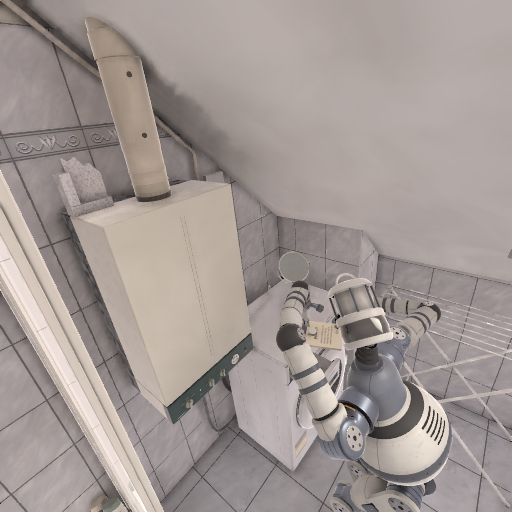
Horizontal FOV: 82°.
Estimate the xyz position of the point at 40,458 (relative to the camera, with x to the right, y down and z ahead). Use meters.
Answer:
(-0.763, 0.717, 1.035)

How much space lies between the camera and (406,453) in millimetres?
813

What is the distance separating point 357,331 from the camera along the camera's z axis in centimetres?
84.2

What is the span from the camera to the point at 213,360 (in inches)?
46.29

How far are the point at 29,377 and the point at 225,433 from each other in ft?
4.286

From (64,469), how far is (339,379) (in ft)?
4.513

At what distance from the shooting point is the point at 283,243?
74.17 inches

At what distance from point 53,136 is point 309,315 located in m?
1.289

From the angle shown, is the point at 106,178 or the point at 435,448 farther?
the point at 106,178

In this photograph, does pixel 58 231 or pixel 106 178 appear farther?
pixel 106 178

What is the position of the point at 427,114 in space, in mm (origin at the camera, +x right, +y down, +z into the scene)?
(367, -303, 626)

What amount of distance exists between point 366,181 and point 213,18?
65.9 centimetres

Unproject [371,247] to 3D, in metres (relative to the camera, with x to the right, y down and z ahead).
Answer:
(0.664, -0.049, 1.681)

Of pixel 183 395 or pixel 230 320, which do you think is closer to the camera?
pixel 183 395

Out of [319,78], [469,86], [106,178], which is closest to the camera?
[469,86]

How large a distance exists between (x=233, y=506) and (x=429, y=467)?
118.7 centimetres

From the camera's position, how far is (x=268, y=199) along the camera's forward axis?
1.574 metres

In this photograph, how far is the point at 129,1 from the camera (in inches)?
24.58

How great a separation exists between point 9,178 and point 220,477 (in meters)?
1.761

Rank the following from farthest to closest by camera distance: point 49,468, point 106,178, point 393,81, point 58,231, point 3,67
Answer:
1. point 49,468
2. point 106,178
3. point 58,231
4. point 3,67
5. point 393,81

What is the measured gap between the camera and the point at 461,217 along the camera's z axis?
1001 millimetres

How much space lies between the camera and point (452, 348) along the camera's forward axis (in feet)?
5.781

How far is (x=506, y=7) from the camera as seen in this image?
39.9 cm
